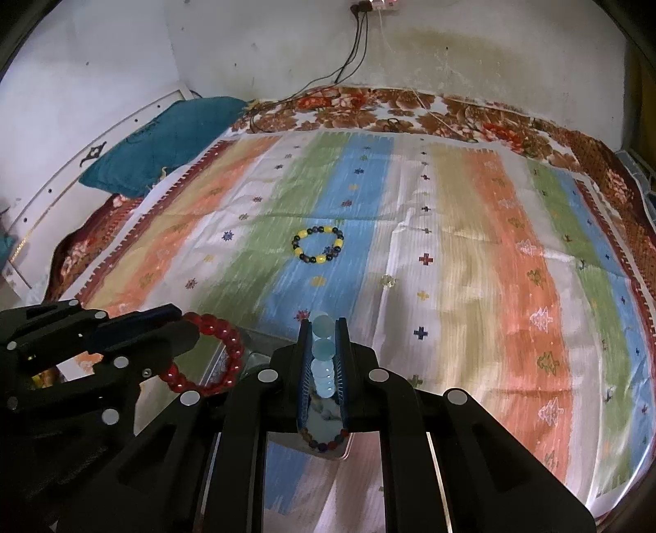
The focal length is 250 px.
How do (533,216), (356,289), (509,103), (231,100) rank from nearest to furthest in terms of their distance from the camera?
(356,289), (533,216), (509,103), (231,100)

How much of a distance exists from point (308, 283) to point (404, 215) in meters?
0.197

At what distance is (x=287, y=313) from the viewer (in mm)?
314

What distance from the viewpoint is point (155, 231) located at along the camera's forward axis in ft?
1.551

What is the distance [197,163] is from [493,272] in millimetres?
839

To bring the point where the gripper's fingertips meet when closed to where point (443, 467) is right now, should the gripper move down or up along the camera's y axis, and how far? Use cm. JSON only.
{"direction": "down", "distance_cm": 2.0}

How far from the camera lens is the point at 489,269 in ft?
1.023

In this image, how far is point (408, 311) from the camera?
292mm

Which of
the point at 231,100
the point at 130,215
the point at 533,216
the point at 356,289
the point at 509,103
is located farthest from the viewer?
the point at 231,100

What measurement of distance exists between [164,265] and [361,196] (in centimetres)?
39.1

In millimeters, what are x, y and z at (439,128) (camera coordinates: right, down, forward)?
(344, -427, 633)

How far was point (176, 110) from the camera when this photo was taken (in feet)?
2.544

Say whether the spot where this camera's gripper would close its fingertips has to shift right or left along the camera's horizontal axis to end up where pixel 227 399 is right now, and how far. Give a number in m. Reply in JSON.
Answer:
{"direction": "left", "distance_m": 0.033}

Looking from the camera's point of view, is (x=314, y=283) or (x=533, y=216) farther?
(x=533, y=216)

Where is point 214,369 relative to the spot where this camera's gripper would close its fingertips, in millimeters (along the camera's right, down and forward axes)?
(-109, 60, 80)

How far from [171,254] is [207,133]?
23.34 inches

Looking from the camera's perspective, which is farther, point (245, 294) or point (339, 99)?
point (339, 99)

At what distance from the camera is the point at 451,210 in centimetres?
39.9

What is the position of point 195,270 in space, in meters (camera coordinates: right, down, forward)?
(-0.217, 0.004, 0.376)

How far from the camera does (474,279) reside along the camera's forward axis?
0.307 meters

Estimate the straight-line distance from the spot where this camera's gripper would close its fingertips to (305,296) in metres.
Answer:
0.203

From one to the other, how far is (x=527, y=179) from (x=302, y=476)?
0.737 m

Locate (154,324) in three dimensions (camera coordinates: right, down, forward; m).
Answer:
(-0.092, 0.030, 0.108)

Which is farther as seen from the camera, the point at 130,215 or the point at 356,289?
the point at 130,215

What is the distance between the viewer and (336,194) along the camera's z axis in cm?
46.8

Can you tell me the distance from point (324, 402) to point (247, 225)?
33.2 centimetres

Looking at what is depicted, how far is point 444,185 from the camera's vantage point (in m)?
0.451
